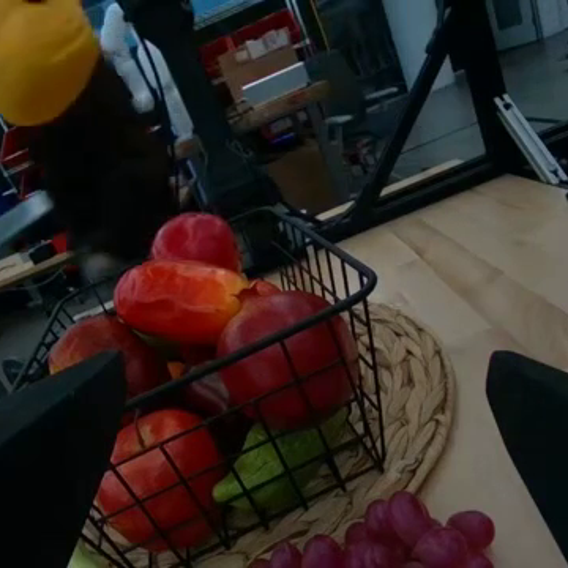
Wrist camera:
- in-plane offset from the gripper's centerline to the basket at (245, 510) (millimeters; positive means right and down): (-27, +177)
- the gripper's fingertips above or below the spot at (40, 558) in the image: above
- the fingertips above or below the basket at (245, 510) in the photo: above
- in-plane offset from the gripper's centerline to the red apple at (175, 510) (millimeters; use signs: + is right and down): (-65, +159)
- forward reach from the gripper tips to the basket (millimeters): 149
